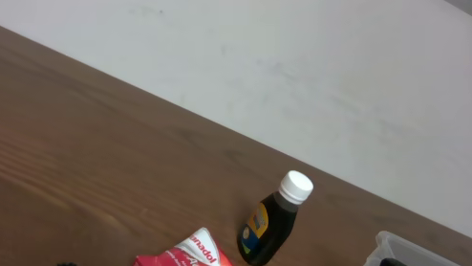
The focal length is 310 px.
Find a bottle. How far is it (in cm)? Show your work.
Location: (264, 232)
Opposite edges: (258, 205), (291, 230)
Size in pixels = sqrt((291 - 258)^2 + (230 - 205)^2) = 41 px
True size: about 4.2 cm
Depth = focal length * true size / size in pixels = 310 * 4.2 / 41 = 31.8 cm
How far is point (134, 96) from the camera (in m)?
0.561
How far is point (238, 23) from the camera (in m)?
0.523
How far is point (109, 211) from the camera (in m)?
0.324
